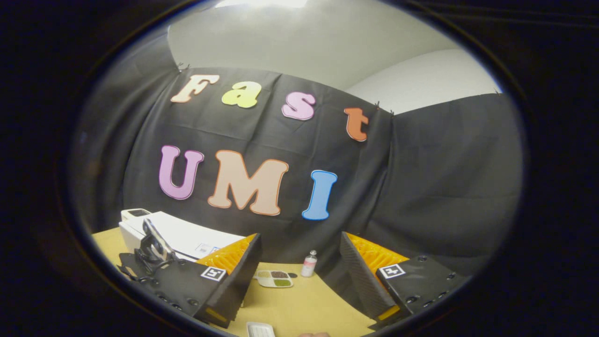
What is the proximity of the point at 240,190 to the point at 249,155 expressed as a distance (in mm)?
207

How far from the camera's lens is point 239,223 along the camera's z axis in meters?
0.689

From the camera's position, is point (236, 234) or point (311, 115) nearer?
point (236, 234)

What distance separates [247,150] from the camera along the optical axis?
0.743 m

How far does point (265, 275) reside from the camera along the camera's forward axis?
0.549 m

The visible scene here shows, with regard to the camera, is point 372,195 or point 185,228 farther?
point 372,195

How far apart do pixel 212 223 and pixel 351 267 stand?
752 millimetres

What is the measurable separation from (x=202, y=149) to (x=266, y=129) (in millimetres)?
367

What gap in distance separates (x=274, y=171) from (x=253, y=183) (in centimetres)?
12.9

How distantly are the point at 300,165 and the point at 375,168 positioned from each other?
503 mm

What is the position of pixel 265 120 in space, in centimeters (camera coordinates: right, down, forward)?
(-19.6, -32.5, 78.9)

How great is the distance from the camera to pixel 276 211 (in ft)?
2.476

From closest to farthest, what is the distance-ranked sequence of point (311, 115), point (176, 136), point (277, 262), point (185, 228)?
point (185, 228) < point (176, 136) < point (277, 262) < point (311, 115)

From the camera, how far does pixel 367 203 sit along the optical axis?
35.78 inches

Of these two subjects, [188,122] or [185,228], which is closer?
[185,228]

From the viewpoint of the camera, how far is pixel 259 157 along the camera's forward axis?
2.485 feet

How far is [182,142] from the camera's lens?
618 mm

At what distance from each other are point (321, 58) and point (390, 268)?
2.689 meters

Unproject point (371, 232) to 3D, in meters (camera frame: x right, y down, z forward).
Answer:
(0.481, 0.463, 0.850)

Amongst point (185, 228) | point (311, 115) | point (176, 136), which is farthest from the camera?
point (311, 115)

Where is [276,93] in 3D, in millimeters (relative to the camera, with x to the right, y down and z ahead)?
(-146, -564, 828)

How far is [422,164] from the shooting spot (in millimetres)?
680

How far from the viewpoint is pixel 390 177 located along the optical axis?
0.883m
